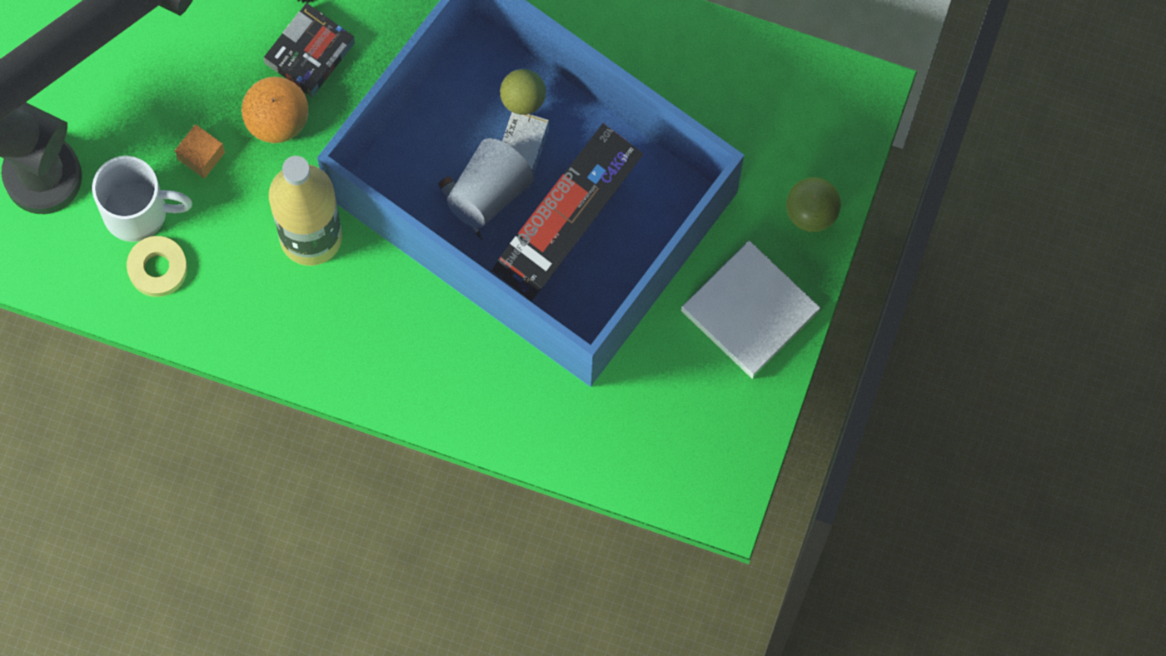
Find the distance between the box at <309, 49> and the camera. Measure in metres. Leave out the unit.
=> 4.84
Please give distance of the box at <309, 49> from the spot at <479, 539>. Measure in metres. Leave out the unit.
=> 0.93
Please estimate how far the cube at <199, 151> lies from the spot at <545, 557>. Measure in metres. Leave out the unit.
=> 0.96
